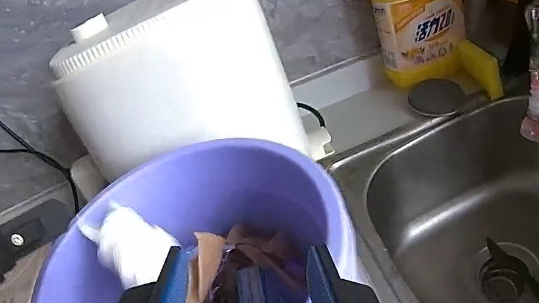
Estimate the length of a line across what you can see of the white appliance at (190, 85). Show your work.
Real size ≈ 18.5 cm
Opposite edges: (74, 128), (278, 54)
Size in the image = √((278 - 74)² + (128 - 54)²) = 217 px
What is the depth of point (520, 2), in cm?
42.2
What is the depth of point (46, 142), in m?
0.52
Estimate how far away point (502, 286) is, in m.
0.39
